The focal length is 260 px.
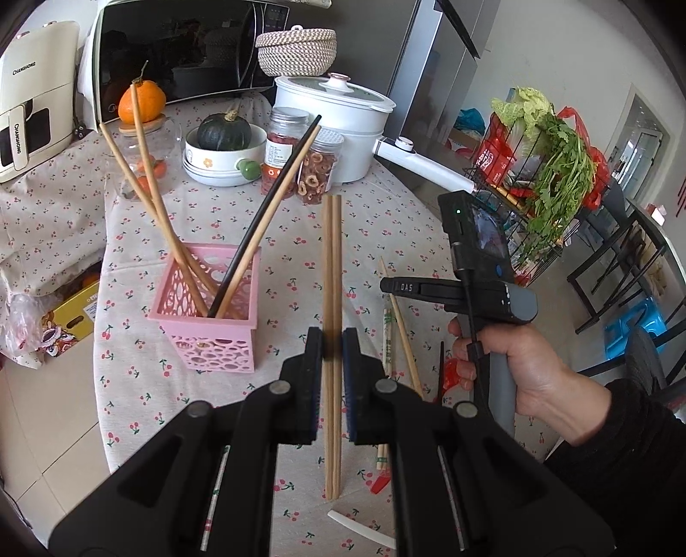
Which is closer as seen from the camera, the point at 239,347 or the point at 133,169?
the point at 239,347

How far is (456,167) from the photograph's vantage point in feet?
6.206

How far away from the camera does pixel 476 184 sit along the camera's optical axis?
1.687ft

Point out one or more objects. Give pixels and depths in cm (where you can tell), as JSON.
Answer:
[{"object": "white pot", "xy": [338, 116], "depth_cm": 37.3}, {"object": "squash", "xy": [224, 133], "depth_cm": 36.5}, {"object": "black chopstick", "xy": [440, 369], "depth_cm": 27.6}, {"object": "white strip", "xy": [360, 529]}, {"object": "pink holder", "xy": [210, 309]}]

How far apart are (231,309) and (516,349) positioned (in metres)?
0.238

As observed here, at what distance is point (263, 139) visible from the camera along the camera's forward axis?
42.9 centimetres

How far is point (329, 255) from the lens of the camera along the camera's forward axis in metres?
0.137

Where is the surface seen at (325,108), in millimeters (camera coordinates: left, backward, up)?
(9, -362, 255)

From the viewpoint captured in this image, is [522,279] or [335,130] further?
[522,279]

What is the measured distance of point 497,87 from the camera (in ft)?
5.795

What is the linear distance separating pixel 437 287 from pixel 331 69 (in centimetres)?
74.1

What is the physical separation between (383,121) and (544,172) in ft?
0.999

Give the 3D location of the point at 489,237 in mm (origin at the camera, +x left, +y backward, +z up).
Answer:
(-137, -198, 28)

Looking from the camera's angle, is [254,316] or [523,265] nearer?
[254,316]

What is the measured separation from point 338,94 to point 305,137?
240 millimetres

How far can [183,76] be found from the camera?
36.6 centimetres

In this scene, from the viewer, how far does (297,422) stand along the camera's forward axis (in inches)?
2.67

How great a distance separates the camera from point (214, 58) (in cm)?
39.1
